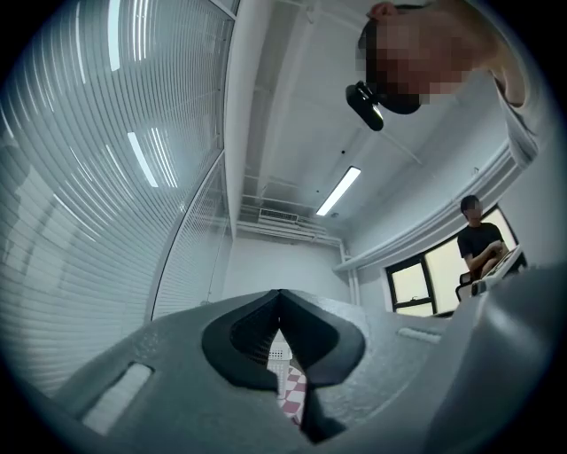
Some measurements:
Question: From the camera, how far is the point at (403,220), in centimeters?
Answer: 218.9 centimeters.

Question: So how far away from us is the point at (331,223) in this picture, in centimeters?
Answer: 376.9 centimeters.

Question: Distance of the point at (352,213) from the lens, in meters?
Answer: 3.465 meters.

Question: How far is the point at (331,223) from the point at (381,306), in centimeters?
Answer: 248.2 centimeters.

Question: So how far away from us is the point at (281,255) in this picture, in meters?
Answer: 3.471 meters.

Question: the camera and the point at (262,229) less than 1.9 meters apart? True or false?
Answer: False.

